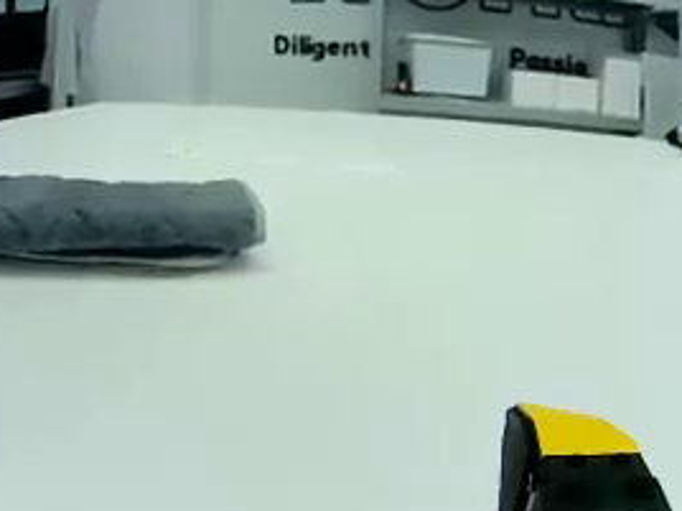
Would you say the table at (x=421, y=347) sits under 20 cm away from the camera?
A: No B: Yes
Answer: A
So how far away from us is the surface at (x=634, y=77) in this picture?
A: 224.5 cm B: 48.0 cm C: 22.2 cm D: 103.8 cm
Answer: A
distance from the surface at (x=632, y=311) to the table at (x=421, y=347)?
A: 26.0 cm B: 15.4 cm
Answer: B
